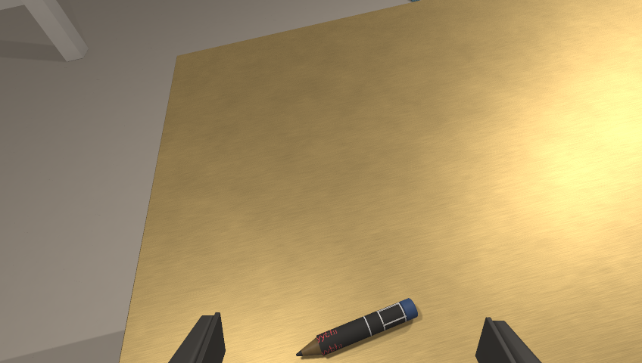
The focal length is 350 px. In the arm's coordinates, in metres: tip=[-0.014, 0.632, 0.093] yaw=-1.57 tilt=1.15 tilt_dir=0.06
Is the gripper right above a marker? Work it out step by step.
Marker: at (360, 328)
Going straight down, the gripper lands: below the picture
Error right in the picture ≈ -0.002 m
Error up in the picture ≈ 0.060 m
Picture right, in the arm's axes = (cos(yaw), sin(yaw)) = (cos(-1.57), sin(-1.57)) = (0.001, -1.000)
Picture up, in the arm's axes = (-sin(yaw), cos(yaw)) = (1.000, 0.001)
Move = error right * picture right + error up * picture up = -0.002 * (0.001, -1.000) + 0.060 * (1.000, 0.001) = (0.060, 0.002) m
New position = tip + move = (-0.014, 0.632) + (0.060, 0.002) = (0.046, 0.634) m
Distance to move = sqrt(0.060^2 + 0.002^2) = 0.060 m
Lined up (within 0.02 m)? 0.060 >= 0.02, so no
